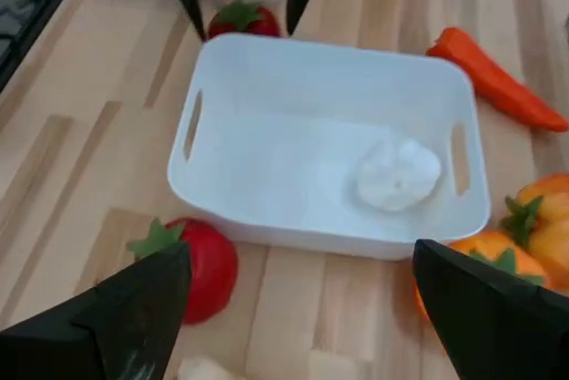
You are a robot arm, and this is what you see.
**With image rows numbered from the top starting at zero, is the row number of the fruit @ x=245, y=17 smaller than that of the garlic bulb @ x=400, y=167? Return JSON.**
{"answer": "yes"}

**Which side edge of the image does the orange-red pepper @ x=507, y=94 fail to be nearer to than the garlic bulb, right or left? Return JSON.**
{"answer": "left"}

**In standard pixel coordinates, does the orange-red pepper @ x=507, y=94 have a larger x-coordinate than the garlic bulb? Return JSON.**
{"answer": "yes"}

**Suppose the image is a map with north at the top. Is the garlic bulb north of the fruit @ x=245, y=17? Return JSON.**
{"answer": "no"}

